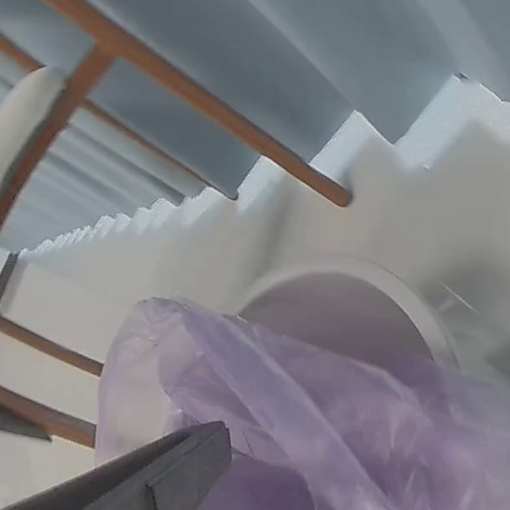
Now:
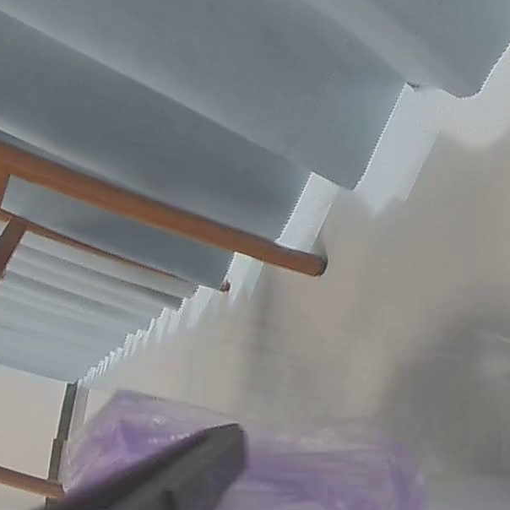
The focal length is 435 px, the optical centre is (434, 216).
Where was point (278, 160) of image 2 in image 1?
[338, 103]
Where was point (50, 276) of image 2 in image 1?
[67, 149]
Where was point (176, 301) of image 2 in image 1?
[178, 197]
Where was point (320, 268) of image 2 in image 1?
[347, 201]
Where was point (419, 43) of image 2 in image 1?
[492, 56]
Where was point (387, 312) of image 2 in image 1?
[406, 245]
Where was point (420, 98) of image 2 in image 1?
[463, 88]
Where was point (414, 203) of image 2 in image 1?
[444, 168]
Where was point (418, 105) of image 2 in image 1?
[461, 93]
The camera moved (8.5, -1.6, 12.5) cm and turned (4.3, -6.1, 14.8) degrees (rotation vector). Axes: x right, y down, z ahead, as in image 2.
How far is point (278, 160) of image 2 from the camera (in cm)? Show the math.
In image 1: (338, 103)
Lens distortion: too large to triangulate
Estimated depth ≈ 58.4 cm
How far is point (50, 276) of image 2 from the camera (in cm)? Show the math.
In image 1: (67, 149)
Lens distortion: too large to triangulate
Estimated depth ≈ 74.2 cm
